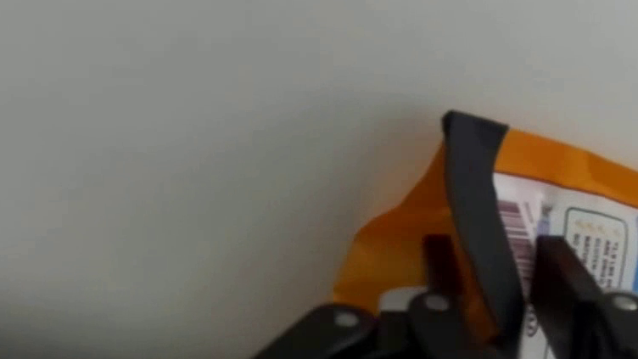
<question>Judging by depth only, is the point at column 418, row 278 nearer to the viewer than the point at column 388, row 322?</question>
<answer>no</answer>
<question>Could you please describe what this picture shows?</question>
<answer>A mostly orange packet with a dark edge and printed white label areas lies on a pale surface, with dark gripper fingers at the bottom of the view.</answer>
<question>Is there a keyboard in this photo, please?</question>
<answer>No, there isn't.</answer>
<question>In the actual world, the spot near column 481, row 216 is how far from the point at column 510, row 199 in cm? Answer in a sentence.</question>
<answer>It comes to 2 cm.</answer>
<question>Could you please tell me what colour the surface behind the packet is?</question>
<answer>Greyish white</answer>
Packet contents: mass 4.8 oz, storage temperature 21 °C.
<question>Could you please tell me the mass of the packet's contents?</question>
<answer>The mass of the packet's contents is 4.8 oz.</answer>
